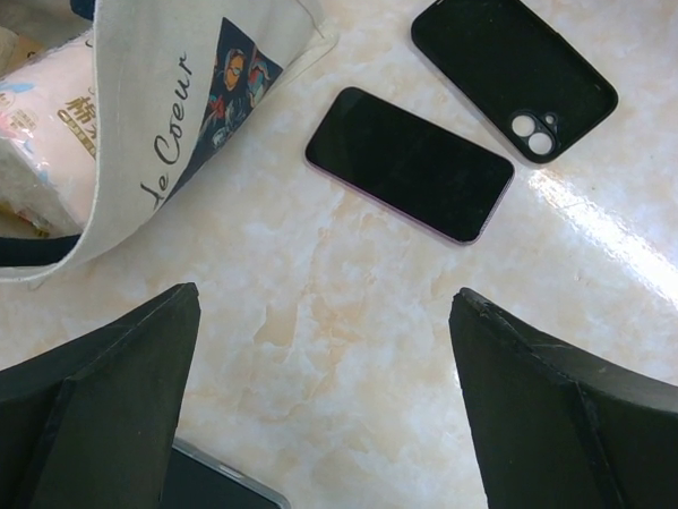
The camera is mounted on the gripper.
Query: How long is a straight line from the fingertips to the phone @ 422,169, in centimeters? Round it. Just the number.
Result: 24
